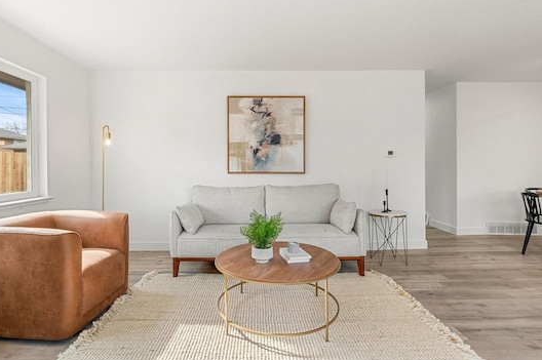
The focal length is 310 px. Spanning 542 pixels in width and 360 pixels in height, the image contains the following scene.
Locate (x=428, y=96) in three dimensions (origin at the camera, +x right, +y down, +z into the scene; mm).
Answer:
(2951, -1572, 5823)

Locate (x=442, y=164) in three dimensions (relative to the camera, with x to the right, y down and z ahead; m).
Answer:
(3.01, -0.28, 5.51)

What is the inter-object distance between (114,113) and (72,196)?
120cm

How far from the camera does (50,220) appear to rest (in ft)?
8.78

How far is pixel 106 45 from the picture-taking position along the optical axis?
3.18 metres

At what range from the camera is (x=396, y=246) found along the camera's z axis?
4305 mm

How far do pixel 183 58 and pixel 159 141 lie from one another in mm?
1159

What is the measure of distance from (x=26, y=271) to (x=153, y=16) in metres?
2.12

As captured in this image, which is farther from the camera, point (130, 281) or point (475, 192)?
point (475, 192)

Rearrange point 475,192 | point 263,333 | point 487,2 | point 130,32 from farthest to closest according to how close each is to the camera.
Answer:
point 475,192
point 130,32
point 487,2
point 263,333

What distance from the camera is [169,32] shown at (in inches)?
113

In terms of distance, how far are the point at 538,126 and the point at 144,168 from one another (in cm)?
617

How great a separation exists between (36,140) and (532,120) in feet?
23.0

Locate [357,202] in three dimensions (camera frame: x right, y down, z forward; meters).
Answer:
(1.18, 0.30, 4.29)

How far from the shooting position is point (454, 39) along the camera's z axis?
3134 millimetres

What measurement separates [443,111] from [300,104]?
2.90 m

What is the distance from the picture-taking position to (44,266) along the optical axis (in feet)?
6.40

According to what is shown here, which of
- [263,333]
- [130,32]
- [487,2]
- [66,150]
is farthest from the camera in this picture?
[66,150]

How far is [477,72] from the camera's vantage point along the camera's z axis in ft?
14.5

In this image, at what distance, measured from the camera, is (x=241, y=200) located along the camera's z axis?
384 centimetres

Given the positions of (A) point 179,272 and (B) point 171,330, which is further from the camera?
(A) point 179,272

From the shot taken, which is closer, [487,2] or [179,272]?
[487,2]

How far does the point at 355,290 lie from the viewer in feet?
9.42
